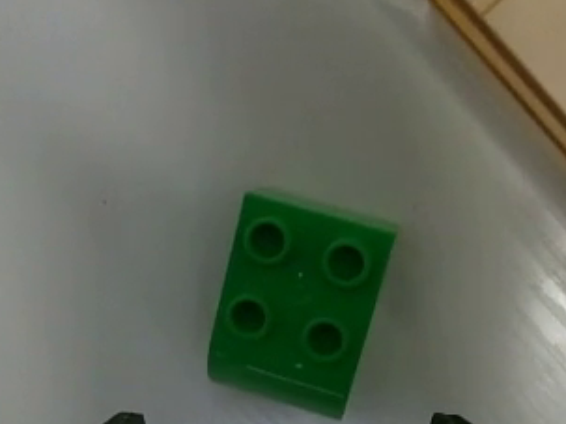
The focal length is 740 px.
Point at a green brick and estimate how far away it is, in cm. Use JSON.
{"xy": [309, 262], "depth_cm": 14.7}
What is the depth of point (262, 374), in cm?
15.4
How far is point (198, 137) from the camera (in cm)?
16.4
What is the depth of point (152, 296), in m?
0.174
